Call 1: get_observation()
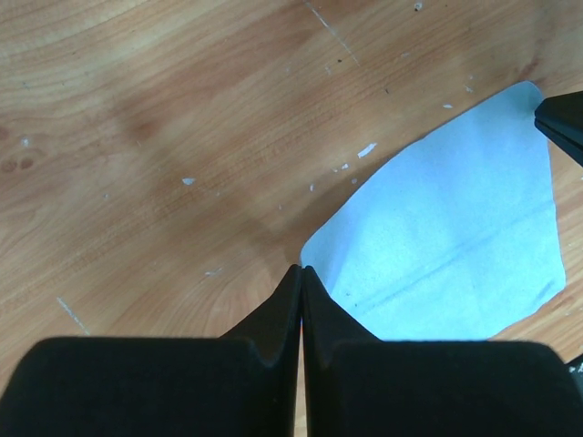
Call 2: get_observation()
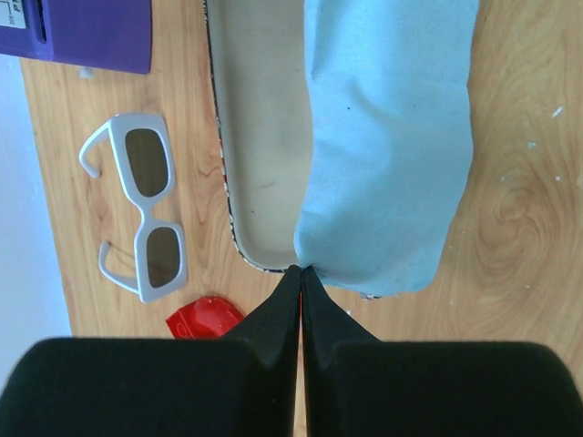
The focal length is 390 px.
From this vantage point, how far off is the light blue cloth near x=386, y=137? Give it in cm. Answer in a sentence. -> It's 13.3 centimetres away.
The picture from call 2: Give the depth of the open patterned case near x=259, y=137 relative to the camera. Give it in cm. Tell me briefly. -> Approximately 20.1 centimetres.
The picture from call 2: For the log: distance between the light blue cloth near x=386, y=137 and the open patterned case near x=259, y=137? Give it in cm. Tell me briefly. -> Approximately 8.5 centimetres.
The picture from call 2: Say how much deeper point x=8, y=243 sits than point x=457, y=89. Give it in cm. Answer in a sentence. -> Depth difference is 38.7 centimetres.
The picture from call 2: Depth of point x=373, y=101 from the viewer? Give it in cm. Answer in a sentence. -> I'd estimate 13.2 centimetres.
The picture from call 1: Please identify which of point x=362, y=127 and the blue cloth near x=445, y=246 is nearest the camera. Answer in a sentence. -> Point x=362, y=127 is closer to the camera.
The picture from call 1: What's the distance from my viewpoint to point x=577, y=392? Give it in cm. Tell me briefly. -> About 3.0 centimetres from the camera.
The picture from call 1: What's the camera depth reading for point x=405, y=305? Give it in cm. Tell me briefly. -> 19.6 centimetres or so.
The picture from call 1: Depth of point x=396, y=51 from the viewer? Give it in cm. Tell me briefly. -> Approximately 14.4 centimetres.
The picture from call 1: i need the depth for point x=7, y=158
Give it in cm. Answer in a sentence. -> Point x=7, y=158 sits about 12.6 centimetres away.
